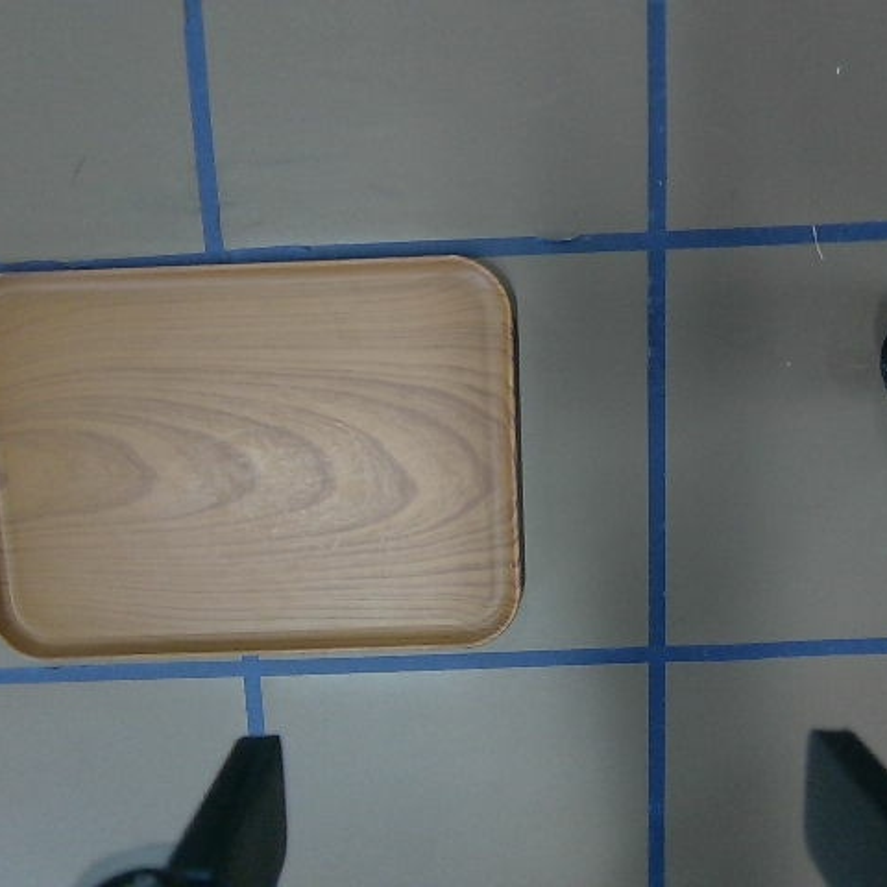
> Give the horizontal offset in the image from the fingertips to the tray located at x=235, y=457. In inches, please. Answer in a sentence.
Compared with the fingertips, the tray located at x=235, y=457 sits off to the side by 5.8 inches to the left.
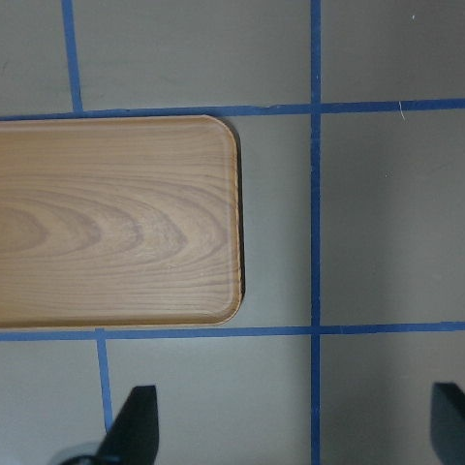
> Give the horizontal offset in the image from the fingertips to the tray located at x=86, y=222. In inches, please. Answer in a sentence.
Compared with the fingertips, the tray located at x=86, y=222 sits off to the side by 7.7 inches to the left.
